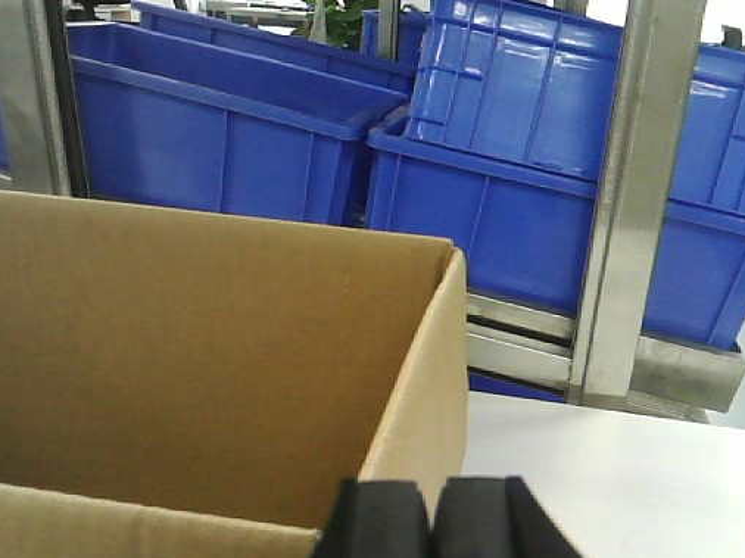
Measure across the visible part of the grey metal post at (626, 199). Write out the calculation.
True span ≈ 6.5 cm
Opposite edges: (599, 195), (664, 205)
Apparent span = √((664 - 599)² + (205 - 195)²) = 66 px
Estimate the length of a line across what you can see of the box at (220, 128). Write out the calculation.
True span ≈ 33.1 cm
Opposite edges: (78, 105), (367, 153)
Apparent span = √((367 - 78)² + (153 - 105)²) = 293 px
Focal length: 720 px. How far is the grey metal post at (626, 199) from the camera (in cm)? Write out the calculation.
Depth = focal length × true span / apparent span = 720 × 6.5 / 66 = 70.9 cm
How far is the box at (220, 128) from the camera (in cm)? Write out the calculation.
Depth = focal length × true span / apparent span = 720 × 33.1 / 293 = 81.3 cm
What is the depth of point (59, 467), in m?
0.528
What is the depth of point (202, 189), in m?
0.830
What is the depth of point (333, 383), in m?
0.467
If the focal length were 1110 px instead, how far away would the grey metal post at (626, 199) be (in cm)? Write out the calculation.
Depth = focal length × true span / apparent span = 1110 × 6.5 / 66 = 109.3 cm
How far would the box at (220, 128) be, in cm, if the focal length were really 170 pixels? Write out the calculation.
Depth = focal length × true span / apparent span = 170 × 33.1 / 293 = 19.2 cm
